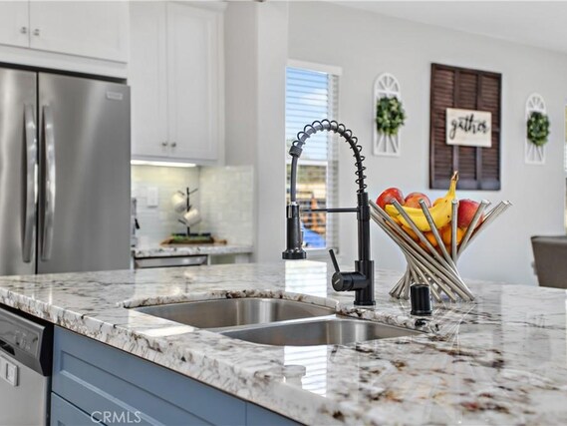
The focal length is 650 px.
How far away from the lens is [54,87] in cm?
332

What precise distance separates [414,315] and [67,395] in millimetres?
851

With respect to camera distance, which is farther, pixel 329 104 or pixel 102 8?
pixel 329 104

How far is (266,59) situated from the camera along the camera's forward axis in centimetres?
417

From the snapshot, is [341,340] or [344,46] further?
[344,46]

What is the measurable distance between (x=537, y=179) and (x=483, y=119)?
41.0 inches

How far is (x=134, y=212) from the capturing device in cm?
404

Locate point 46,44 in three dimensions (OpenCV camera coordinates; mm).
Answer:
(-1248, -886, 3407)

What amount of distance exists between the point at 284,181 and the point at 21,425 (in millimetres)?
2674

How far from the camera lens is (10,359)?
186 cm

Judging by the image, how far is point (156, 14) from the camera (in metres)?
4.09

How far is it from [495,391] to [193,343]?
0.51 meters

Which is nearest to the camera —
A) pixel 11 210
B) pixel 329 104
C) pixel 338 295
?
pixel 338 295

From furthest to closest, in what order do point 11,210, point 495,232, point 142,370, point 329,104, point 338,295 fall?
point 495,232 → point 329,104 → point 11,210 → point 338,295 → point 142,370

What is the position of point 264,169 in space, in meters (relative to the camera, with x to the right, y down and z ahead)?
(-0.12, -0.28, 4.15)

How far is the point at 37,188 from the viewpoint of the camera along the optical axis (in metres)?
3.23

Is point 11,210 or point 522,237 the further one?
point 522,237

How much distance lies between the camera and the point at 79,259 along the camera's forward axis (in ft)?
11.1

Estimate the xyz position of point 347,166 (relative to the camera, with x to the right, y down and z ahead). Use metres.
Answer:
(0.52, -0.38, 5.24)

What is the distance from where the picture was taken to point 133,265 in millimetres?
3710

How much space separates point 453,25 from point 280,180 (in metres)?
2.65

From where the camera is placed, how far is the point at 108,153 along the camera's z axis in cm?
350

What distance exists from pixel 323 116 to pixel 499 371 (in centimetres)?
430
